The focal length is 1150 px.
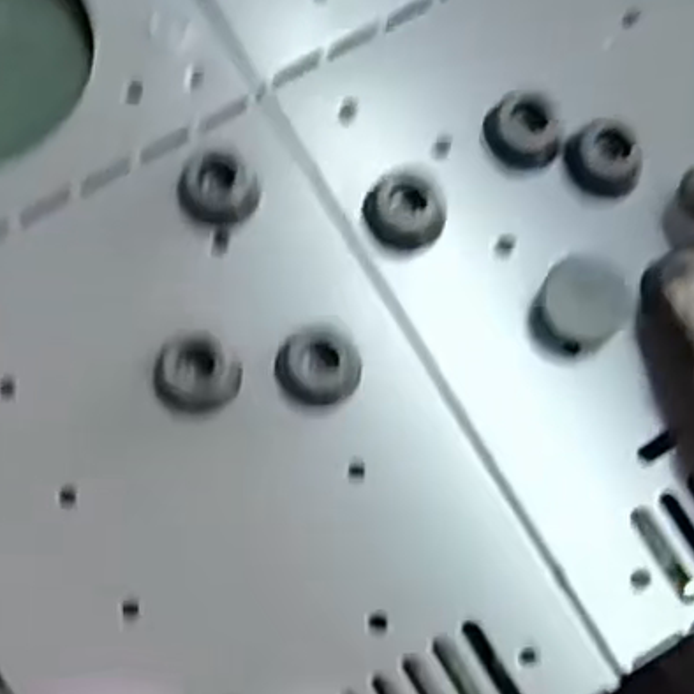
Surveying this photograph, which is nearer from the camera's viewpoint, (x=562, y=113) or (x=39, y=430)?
(x=39, y=430)

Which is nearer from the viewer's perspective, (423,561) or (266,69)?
(423,561)

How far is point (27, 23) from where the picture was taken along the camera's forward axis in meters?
0.377

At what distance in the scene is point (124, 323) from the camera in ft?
1.113

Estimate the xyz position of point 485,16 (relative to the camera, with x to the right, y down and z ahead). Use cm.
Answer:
(4.3, -10.3, 37.3)

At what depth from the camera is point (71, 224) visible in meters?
0.347

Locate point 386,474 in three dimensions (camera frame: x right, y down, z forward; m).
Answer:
(0.012, 0.037, 0.332)

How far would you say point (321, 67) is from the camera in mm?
366

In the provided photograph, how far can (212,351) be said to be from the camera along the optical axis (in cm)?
32.5

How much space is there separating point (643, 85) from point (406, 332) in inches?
4.40

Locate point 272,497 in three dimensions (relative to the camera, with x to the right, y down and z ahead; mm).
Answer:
(-22, 44, 330)

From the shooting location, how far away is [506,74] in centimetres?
36.8

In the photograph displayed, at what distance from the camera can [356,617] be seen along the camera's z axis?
322 millimetres

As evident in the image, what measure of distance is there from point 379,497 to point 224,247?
8.8cm

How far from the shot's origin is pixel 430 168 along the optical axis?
360mm

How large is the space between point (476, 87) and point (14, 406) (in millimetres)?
171

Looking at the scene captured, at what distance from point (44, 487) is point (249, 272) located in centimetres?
8.7

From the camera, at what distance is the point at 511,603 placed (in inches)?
12.78

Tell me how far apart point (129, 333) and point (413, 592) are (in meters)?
0.112

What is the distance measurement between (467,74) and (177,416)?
14.0 centimetres
